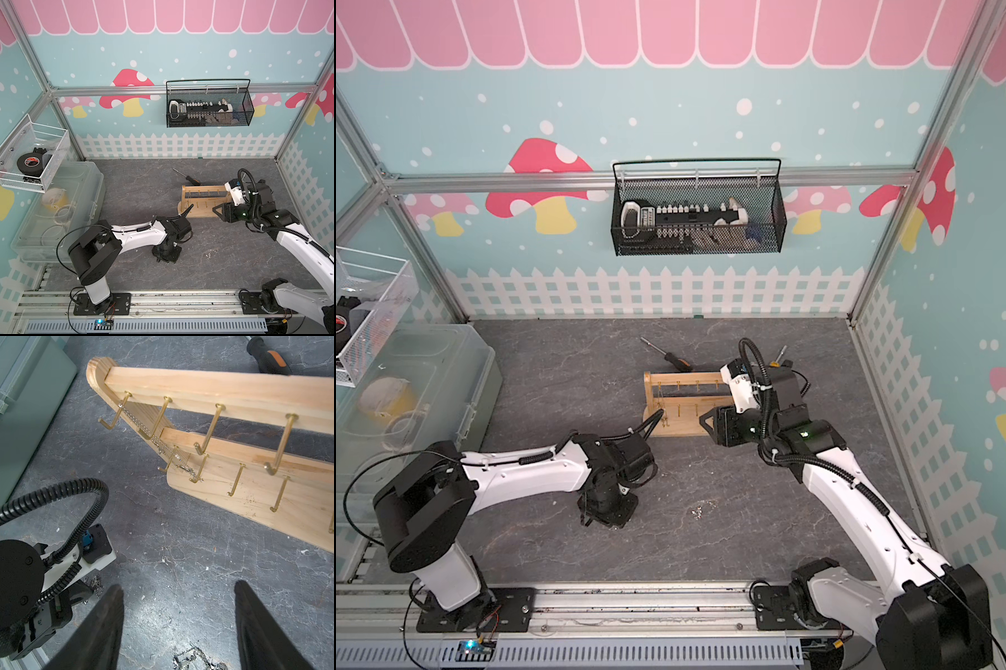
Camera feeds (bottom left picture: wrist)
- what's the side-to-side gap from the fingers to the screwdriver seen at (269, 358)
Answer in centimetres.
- right: 12.5 centimetres
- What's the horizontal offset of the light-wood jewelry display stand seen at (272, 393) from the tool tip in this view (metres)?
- right: 0.051 metres
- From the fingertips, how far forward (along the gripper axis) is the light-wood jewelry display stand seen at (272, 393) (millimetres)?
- approximately 61 millimetres
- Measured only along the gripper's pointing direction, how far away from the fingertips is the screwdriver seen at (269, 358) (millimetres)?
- approximately 272 millimetres
